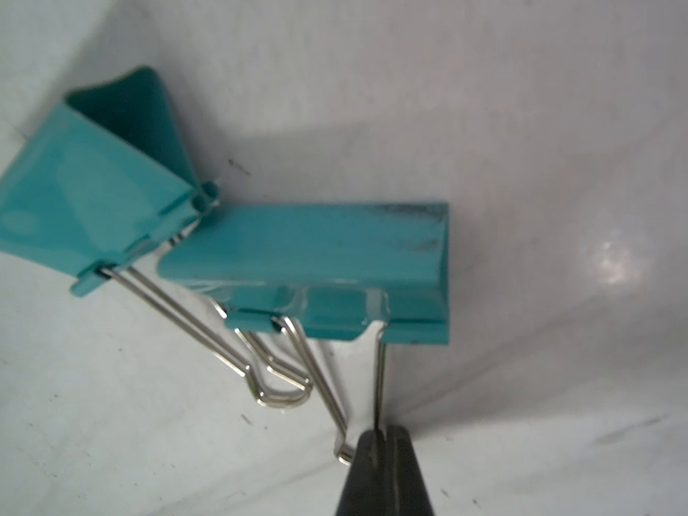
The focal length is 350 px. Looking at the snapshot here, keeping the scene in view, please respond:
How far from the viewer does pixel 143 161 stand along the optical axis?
65 millimetres

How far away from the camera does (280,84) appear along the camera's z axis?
2.40 inches

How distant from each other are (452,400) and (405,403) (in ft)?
0.041

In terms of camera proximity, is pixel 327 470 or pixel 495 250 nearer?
pixel 495 250

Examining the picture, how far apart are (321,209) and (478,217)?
0.096 ft

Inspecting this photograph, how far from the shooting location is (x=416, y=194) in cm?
6.2

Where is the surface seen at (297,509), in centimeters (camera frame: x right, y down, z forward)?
(-1.6, 8.8, 13.7)

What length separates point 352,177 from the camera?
0.065m

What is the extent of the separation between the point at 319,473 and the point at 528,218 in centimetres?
10.4

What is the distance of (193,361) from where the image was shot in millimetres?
111

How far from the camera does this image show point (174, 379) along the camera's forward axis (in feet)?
0.394

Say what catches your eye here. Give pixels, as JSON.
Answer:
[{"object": "held clip", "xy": [309, 256]}]

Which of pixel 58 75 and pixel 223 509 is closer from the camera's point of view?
pixel 58 75

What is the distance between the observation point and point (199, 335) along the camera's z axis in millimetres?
104

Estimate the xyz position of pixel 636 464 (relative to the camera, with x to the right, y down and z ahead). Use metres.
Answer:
(0.067, 0.044, 0.074)

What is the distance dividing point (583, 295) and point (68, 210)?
0.096 metres

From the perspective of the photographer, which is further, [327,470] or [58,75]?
[327,470]

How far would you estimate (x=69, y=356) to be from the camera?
134 millimetres
